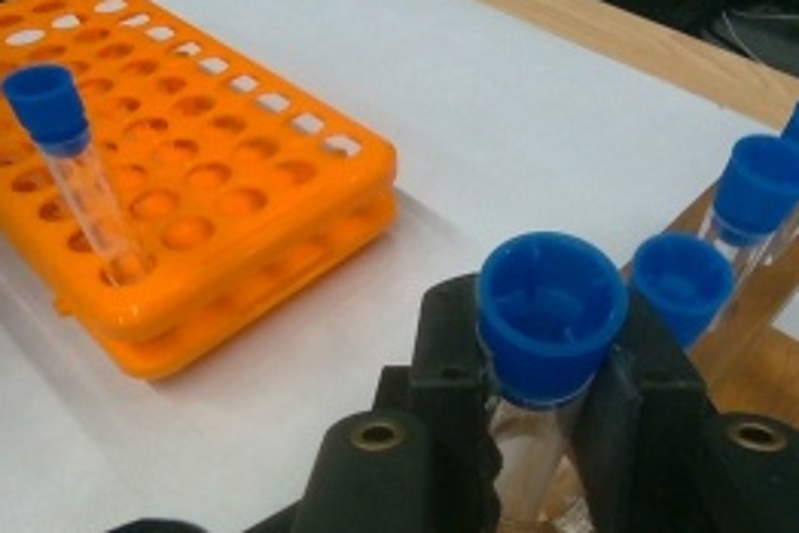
Suppose the blue cap at <550, 287> gets packed so it sits right over the blue-capped test tube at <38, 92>. In the photo, does the blue cap at <550, 287> move right or left?
A) left B) right

A) left

Is the horizontal gap from the blue-capped test tube to the left edge bigger than half the image width?
A) yes B) no

B) no

Suppose a depth-based mist overlay is applied to the picture. Which of the blue-capped test tube or the blue cap at <550, 287> would be hidden less by the mist?
A) the blue-capped test tube B) the blue cap

B) the blue cap

If the blue cap at <550, 287> were pushed to the left in the image, would it end up nearer the photo's centre?
A) no B) yes

B) yes

